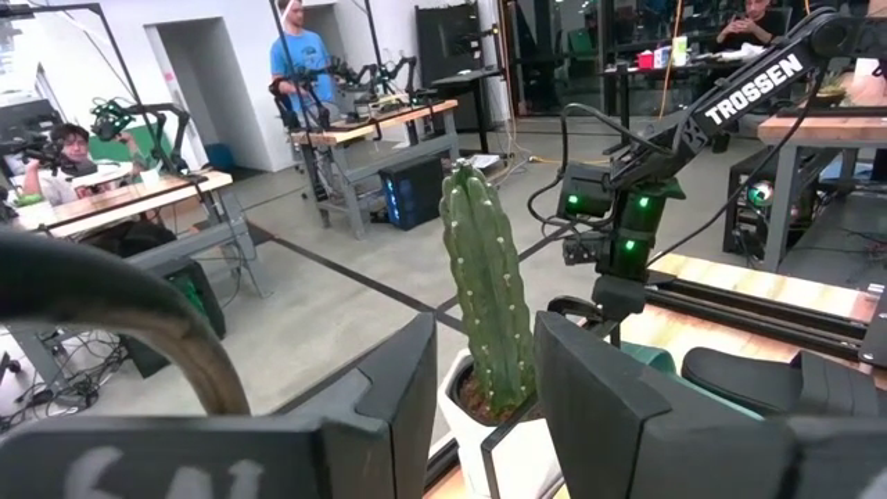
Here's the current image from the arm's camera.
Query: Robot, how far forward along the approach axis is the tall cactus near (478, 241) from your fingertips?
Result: 10.9 in
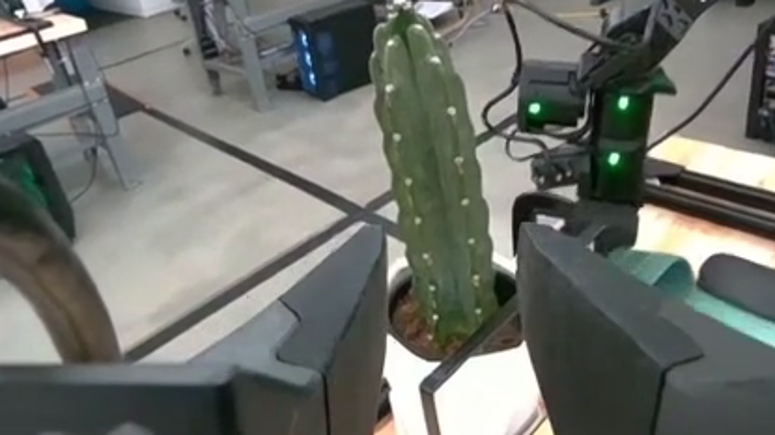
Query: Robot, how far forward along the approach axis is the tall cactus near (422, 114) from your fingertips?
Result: 10.9 in
